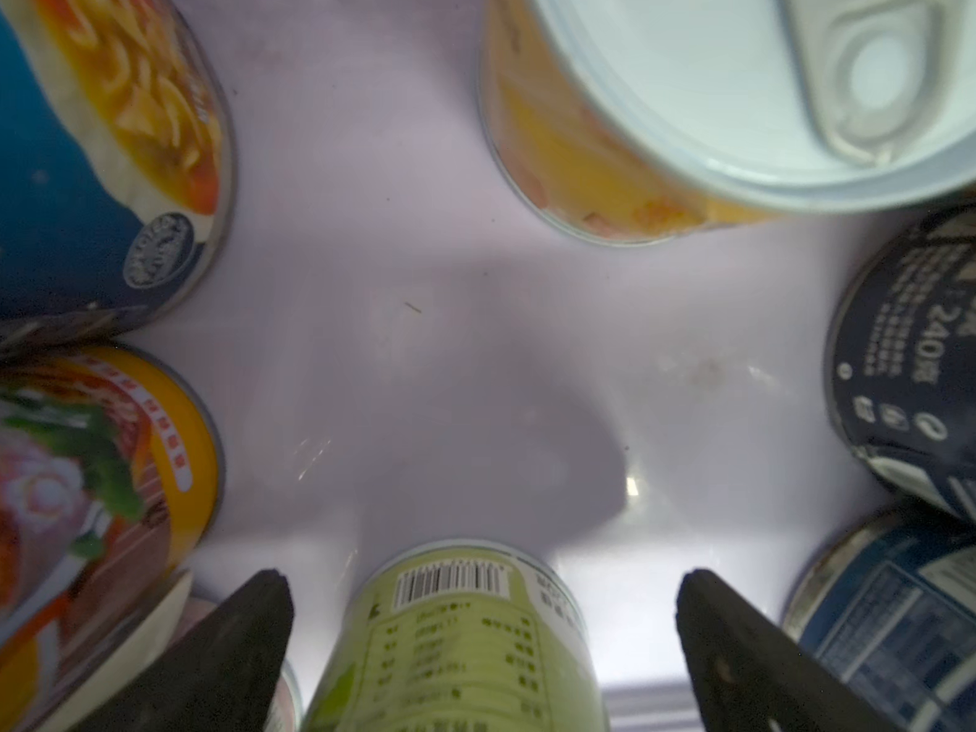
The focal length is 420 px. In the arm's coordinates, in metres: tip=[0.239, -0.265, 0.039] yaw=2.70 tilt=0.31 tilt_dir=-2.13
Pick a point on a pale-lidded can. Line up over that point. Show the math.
Pale-lidded can: at (53, 465)
Spot straight below the gripper: (476, 591)
Error right in the image ≈ -0.070 m
Error up in the image ≈ 0.038 m
Image right, in the arm's axes = (cos(yaw), sin(yaw)) = (cos(2.70), sin(2.70)) = (-0.904, 0.427)
Image up, in the arm's axes = (-sin(yaw), cos(yaw)) = (-0.427, -0.904)
Move = error right * image right + error up * image up = -0.070 * (-0.904, 0.427) + 0.038 * (-0.427, -0.904) = (0.047, -0.064) m
Target = tip + move = (0.239, -0.265) + (0.047, -0.064) = (0.286, -0.329) m
Distance to move = sqrt(0.047^2 + (-0.064)^2) = 0.079 m
Lined up already (within 0.02 m)? 0.079 >= 0.02, so no
